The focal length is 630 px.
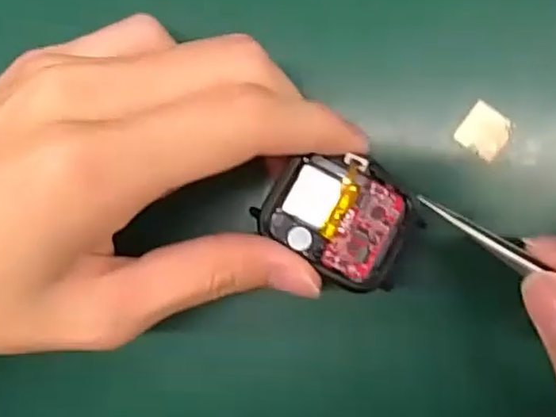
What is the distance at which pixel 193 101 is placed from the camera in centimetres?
16.4

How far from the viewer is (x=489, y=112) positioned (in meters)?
0.212

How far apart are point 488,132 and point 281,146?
0.080 m

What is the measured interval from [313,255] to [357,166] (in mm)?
31

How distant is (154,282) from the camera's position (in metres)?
0.185

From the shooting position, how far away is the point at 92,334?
18.1 centimetres

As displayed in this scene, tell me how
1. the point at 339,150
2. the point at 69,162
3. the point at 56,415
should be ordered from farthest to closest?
1. the point at 56,415
2. the point at 339,150
3. the point at 69,162

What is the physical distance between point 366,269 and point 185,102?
7.6cm

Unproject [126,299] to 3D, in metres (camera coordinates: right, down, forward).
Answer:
(-0.044, 0.026, 0.183)

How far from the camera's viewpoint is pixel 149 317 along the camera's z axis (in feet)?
0.604

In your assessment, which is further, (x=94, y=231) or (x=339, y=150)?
(x=339, y=150)

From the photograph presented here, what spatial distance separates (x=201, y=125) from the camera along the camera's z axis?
162mm

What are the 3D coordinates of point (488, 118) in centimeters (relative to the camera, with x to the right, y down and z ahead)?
(7.1, -3.0, 21.2)

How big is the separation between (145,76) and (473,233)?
0.098m

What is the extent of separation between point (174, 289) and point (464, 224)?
0.085m

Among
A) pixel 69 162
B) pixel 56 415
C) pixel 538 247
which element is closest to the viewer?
pixel 69 162

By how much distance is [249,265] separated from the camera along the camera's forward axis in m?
0.187

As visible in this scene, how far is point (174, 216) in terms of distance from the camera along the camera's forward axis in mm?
221

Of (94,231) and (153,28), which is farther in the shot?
(153,28)

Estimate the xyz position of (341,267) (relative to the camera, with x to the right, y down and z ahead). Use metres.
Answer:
(0.019, 0.018, 0.195)

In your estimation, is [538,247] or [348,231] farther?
[348,231]

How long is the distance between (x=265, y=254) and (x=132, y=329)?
0.145ft

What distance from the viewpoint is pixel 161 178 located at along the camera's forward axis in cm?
15.9
